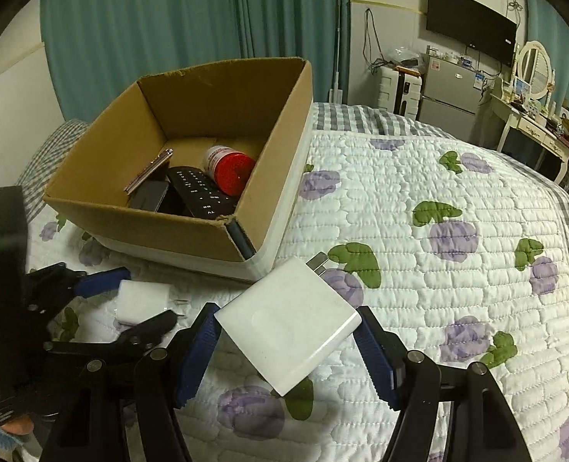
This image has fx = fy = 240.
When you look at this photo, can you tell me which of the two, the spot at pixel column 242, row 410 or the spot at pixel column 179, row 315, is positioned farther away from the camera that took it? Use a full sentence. Measured from the camera, the farther of the spot at pixel column 242, row 410 and the spot at pixel column 179, row 315 is the spot at pixel column 179, row 315.
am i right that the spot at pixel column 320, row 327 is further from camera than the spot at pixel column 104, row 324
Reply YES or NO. NO.
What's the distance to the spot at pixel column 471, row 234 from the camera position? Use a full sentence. The distance from the camera to the spot at pixel column 471, row 234 is 16.1 centimetres.
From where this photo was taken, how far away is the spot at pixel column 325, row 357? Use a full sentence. Measured from the camera, the spot at pixel column 325, row 357 is 8.9 centimetres away.
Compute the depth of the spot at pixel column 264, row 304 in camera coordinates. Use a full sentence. The distance between the camera and the spot at pixel column 264, row 304 comes out to 10.3 centimetres.
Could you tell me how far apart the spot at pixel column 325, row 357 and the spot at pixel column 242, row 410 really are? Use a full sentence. The actual distance between the spot at pixel column 325, row 357 and the spot at pixel column 242, row 410 is close to 8.7 centimetres.
